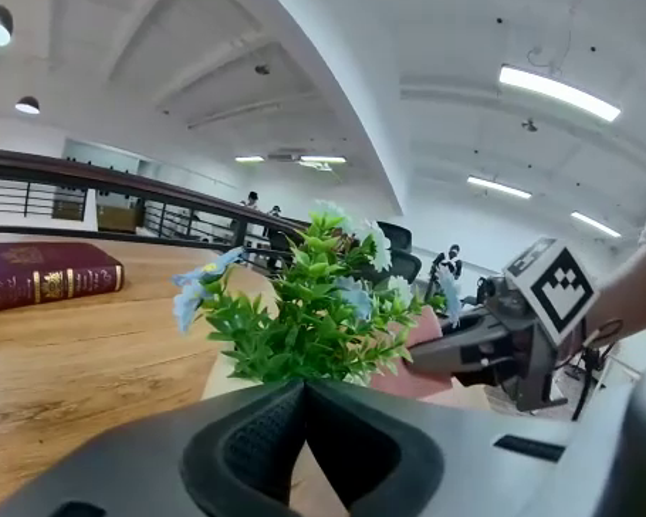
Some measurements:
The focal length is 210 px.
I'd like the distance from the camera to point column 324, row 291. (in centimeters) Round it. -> roughly 12 cm
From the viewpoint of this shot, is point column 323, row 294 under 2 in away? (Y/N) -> N
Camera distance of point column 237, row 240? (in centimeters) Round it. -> roughly 111 cm
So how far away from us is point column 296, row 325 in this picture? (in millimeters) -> roughly 117 mm
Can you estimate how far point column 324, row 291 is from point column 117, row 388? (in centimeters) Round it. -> roughly 19 cm
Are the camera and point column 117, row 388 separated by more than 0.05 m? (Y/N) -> Y
